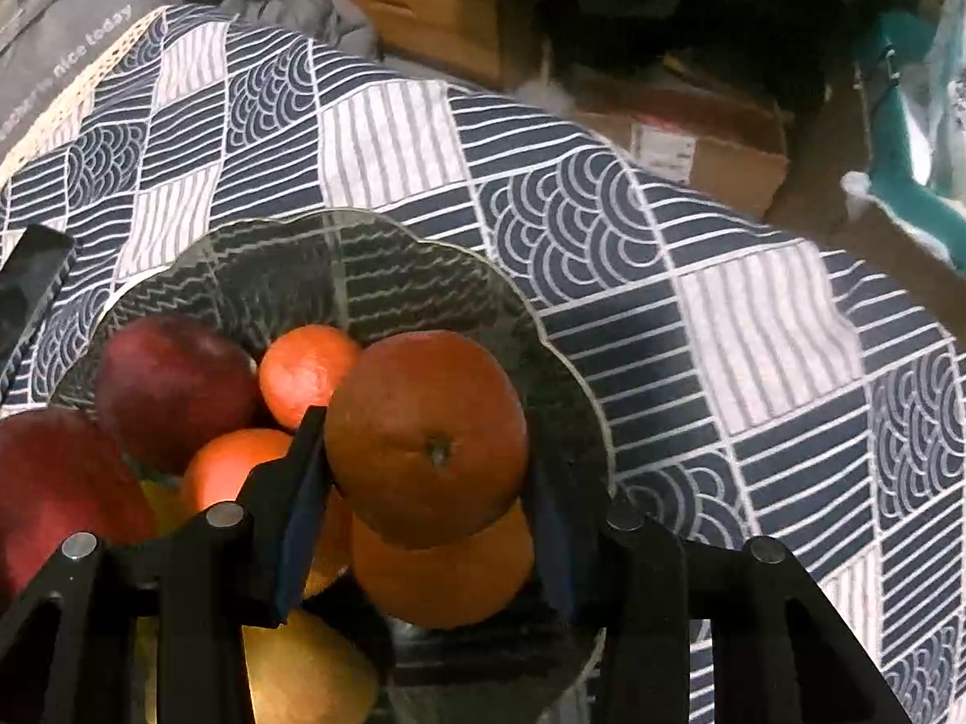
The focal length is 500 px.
Q: Would moving the red apple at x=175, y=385 a bit to the right, as the camera sees it, bring it sideways closer to the small fruit at x=428, y=447?
A: yes
Q: If the robot turned its wrist camera as little as possible so that the red apple ended up dead centre, would it turn left or right?
A: left
Q: Cutting a taut straight cable from the camera to each object, which object, the red apple or the small fruit at x=428, y=447, gets the longer cable?
A: the red apple
